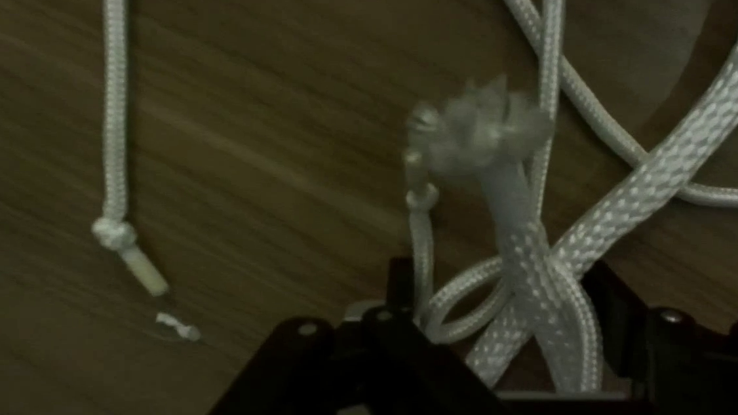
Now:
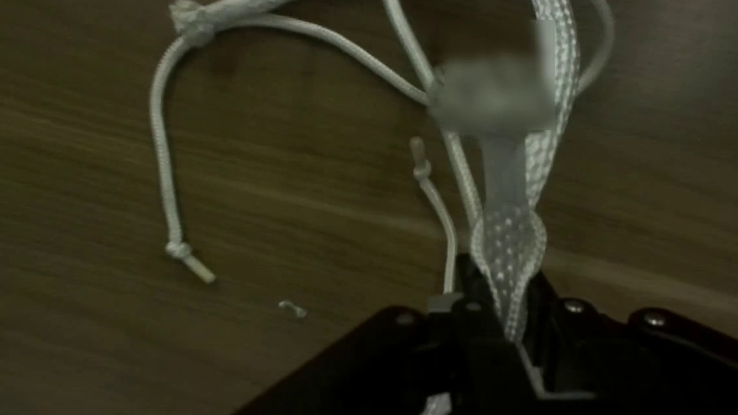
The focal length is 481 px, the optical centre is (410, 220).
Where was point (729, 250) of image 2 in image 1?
out of view
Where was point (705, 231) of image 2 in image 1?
out of view
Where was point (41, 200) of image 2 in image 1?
out of view
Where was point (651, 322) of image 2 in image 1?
on the gripper
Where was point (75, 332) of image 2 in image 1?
out of view
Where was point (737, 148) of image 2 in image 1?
out of view
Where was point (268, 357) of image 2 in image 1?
[130, 370]
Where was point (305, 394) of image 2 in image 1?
on the gripper
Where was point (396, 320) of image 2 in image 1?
on the gripper
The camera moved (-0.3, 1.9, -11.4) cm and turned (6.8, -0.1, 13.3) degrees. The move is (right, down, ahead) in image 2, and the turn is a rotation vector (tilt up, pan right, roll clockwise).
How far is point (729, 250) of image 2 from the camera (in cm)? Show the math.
In image 1: out of view, so can't triangulate
Depth ~ 28.7 cm
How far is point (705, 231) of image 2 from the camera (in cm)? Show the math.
In image 1: out of view, so can't triangulate
Depth ~ 28.5 cm
